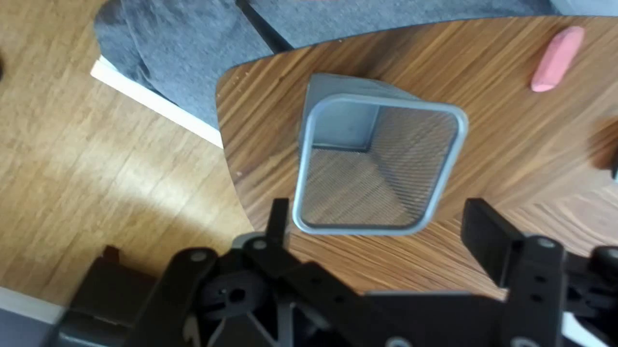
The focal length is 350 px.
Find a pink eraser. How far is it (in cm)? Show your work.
Pixel: (565, 44)
Edges: (545, 53), (569, 64)
Apparent size = sqrt((569 - 545)**2 + (64 - 53)**2) = 26 px
Real size ~ 2.5 cm
Depth = focal length * real size / apparent size = 350 * 2.5 / 26 = 33.7 cm
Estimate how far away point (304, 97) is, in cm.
30.1
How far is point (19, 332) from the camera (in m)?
1.545
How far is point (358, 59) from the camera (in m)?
0.291
